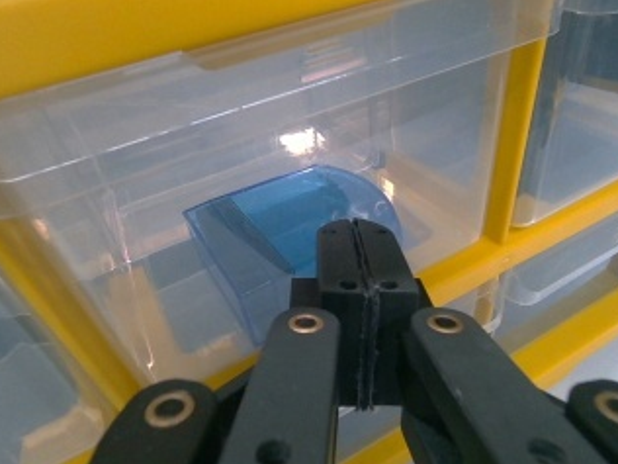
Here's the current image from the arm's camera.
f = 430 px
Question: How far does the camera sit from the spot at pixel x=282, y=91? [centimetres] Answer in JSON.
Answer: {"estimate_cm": 8}

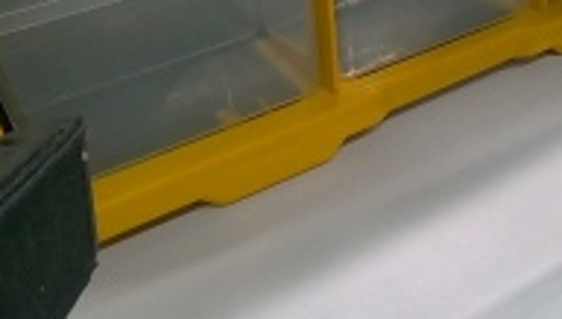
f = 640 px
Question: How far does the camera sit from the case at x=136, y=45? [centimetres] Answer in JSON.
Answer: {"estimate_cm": 21}

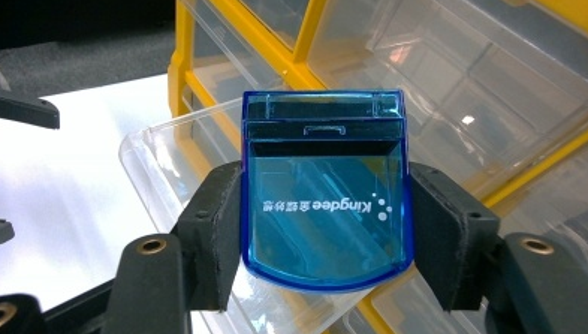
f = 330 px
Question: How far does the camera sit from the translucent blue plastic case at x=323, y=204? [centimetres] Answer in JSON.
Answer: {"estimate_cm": 9}

